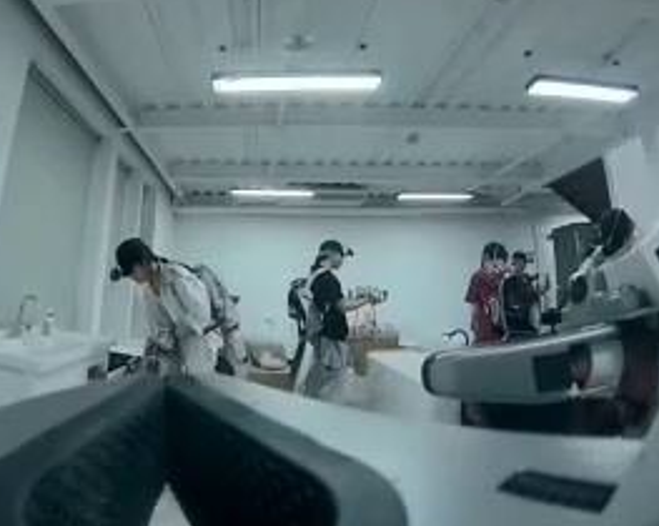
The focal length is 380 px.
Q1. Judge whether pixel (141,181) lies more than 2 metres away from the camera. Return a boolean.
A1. true

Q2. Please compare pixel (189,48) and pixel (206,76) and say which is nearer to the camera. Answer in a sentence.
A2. From the camera's viewpoint, the closer of pixel (189,48) and pixel (206,76) is pixel (189,48).

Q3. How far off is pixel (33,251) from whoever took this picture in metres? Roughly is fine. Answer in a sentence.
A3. The distance between the camera and pixel (33,251) comes out to 2.0 metres.

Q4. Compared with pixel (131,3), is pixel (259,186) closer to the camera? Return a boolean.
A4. false

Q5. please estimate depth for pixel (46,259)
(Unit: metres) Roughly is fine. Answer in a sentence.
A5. The camera is separated from pixel (46,259) by 2.2 metres.

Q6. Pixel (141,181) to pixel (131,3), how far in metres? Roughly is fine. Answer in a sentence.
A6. The segment joining pixel (141,181) and pixel (131,3) has a length of 2.7 metres.

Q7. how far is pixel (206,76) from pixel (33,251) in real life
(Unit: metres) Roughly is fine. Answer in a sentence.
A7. The distance of pixel (33,251) from pixel (206,76) is about 2.0 metres.

